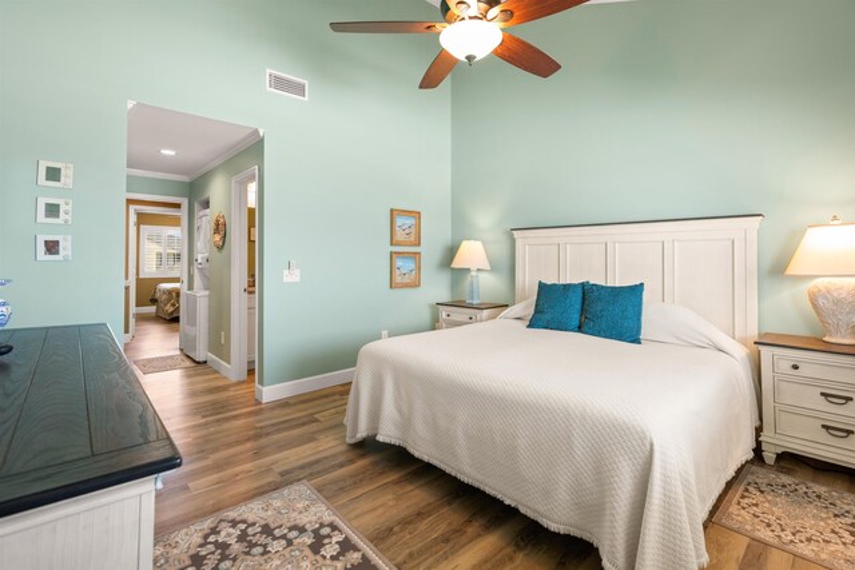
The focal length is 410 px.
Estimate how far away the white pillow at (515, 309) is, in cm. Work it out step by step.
Edge pixels: (496, 318), (535, 302)
Actual span ≈ 37.0 cm
Span in pixels = √((535 - 496)² + (318 - 302)²) = 42 px
Distance = focal length × actual span / span in pixels = 410 × 37.0 / 42 = 361.2 cm
